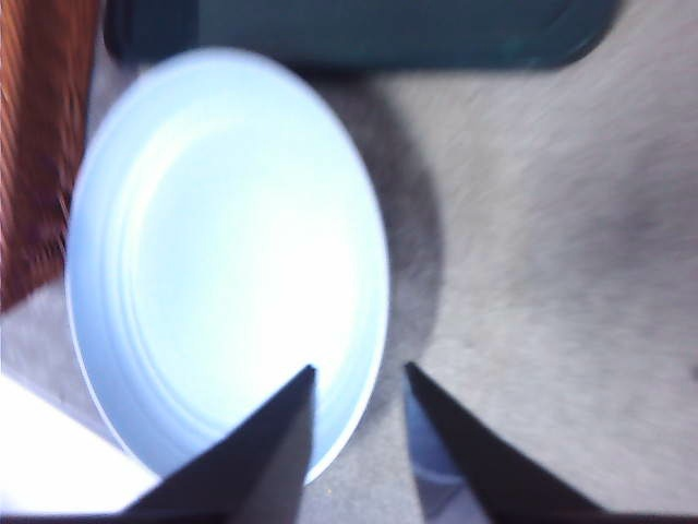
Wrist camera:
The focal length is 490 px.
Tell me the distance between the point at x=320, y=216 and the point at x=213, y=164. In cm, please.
7.1 cm
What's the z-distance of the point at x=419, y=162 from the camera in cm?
19.3 cm
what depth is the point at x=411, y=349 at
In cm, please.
19.5 cm
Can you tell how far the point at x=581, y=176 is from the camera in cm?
16.3 cm
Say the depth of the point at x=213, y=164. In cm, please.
24.7 cm
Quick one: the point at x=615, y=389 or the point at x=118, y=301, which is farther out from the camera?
The point at x=118, y=301
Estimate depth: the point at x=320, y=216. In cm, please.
21.4 cm
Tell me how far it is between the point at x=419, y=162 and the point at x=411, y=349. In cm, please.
7.4 cm
